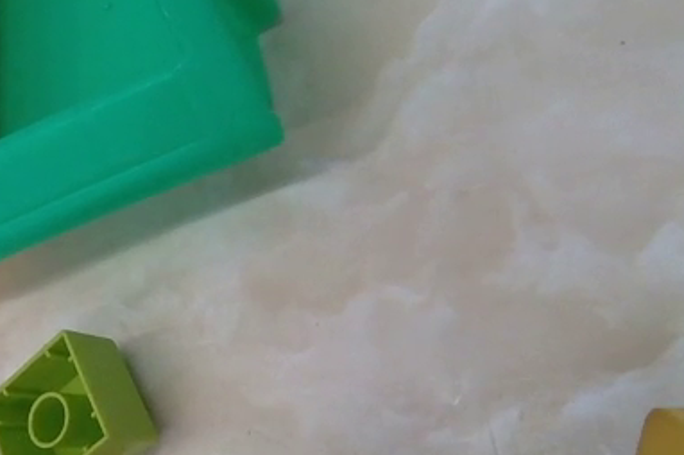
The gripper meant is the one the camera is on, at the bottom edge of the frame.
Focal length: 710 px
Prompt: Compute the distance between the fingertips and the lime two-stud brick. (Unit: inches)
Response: 3.8 inches

